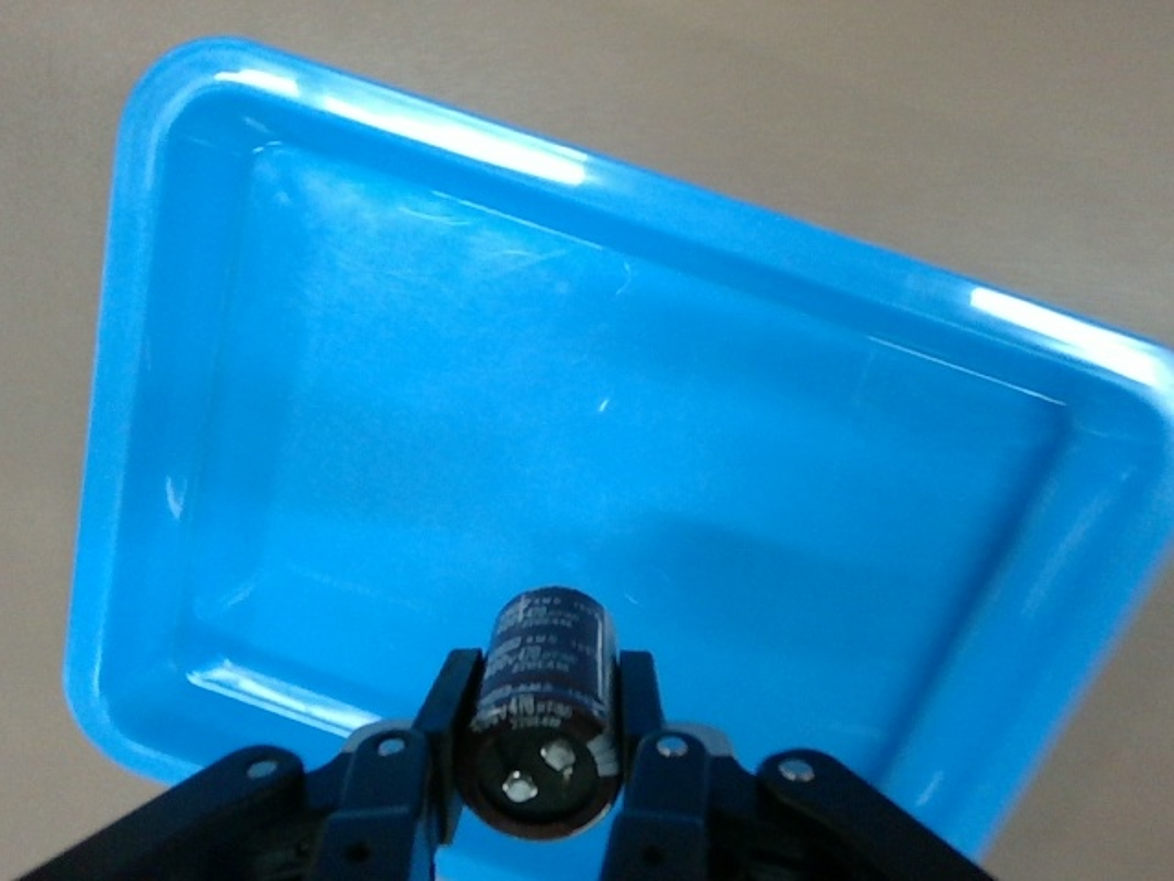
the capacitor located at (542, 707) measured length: 0.05 metres.
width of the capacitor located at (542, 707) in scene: 0.03 metres.
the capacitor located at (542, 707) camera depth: 0.13 metres.
